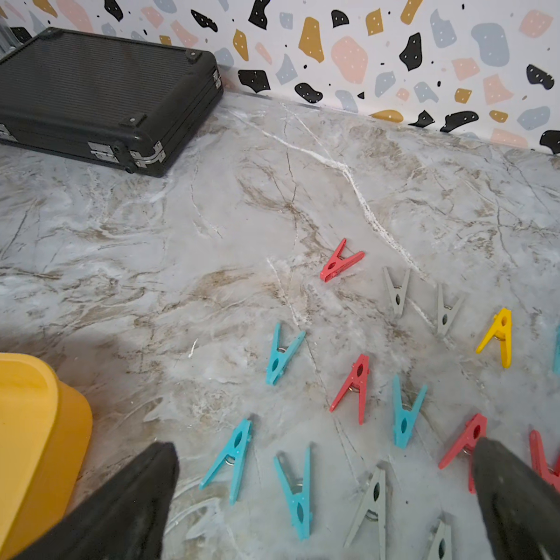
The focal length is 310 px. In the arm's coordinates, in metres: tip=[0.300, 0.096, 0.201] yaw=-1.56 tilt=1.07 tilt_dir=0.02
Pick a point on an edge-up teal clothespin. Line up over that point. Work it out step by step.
Edge-up teal clothespin: at (297, 500)
Where the gripper would land: (330, 491)
Error right in the picture ≈ -0.025 m
Error up in the picture ≈ -0.007 m
Picture right, in the arm's axes = (cos(yaw), sin(yaw)) = (cos(-1.56), sin(-1.56)) = (0.011, -1.000)
Picture up, in the arm's axes = (-sin(yaw), cos(yaw)) = (1.000, 0.011)
Move = error right × picture right + error up × picture up = -0.025 × (0.011, -1.000) + (-0.007) × (1.000, 0.011) = (-0.007, 0.025) m
Target = tip + move = (0.300, 0.096) + (-0.007, 0.025) = (0.293, 0.121) m
Length of the move = √((-0.007)² + 0.025²) = 0.026 m
Lined up already (within 0.02 m)? 0.026 ≥ 0.02, so no
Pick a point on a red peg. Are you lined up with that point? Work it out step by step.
Red peg: at (465, 444)
Where the gripper would land: (330, 491)
Error right in the picture ≈ 0.110 m
Error up in the picture ≈ 0.031 m
Picture right, in the arm's axes = (cos(yaw), sin(yaw)) = (cos(-1.56), sin(-1.56)) = (0.011, -1.000)
Picture up, in the arm's axes = (-sin(yaw), cos(yaw)) = (1.000, 0.011)
Move = error right × picture right + error up × picture up = 0.110 × (0.011, -1.000) + 0.031 × (1.000, 0.011) = (0.032, -0.110) m
Target = tip + move = (0.300, 0.096) + (0.032, -0.110) = (0.332, -0.014) m
Length of the move = √(0.032² + (-0.110)²) = 0.115 m
Lined up (within 0.02 m)? 0.115 ≥ 0.02, so no
